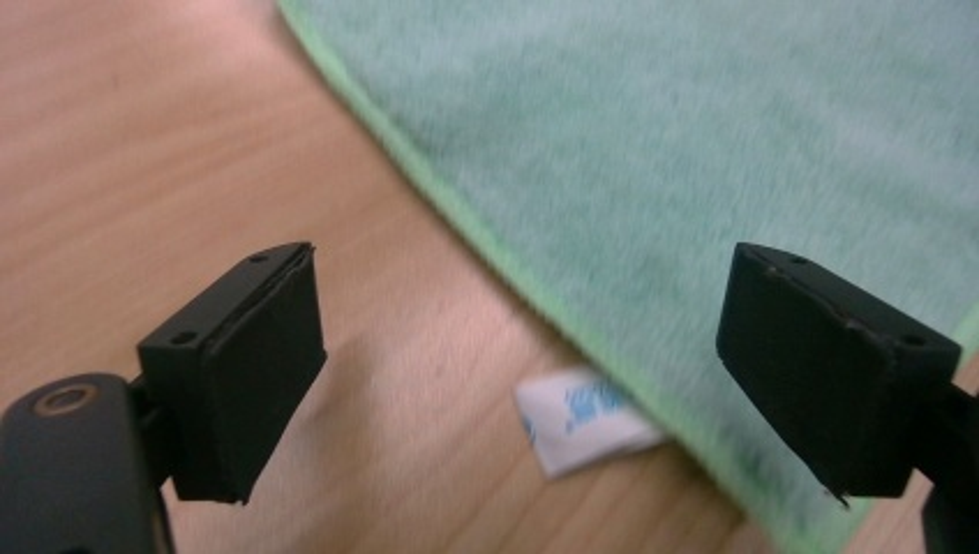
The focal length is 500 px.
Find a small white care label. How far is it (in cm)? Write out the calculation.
Position in the image: (585, 425)
Endpoints: (529, 433), (627, 401)
Apparent size = sqrt((627 - 529)^2 + (433 - 401)^2) = 103 px
Actual size: about 2.4 cm
Depth = focal length * actual size / apparent size = 500 * 2.4 / 103 = 11.7 cm
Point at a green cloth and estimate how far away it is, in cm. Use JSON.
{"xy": [624, 135], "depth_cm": 15.0}
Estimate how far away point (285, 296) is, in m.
0.08
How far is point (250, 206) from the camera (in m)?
0.13
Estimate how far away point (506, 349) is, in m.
0.12
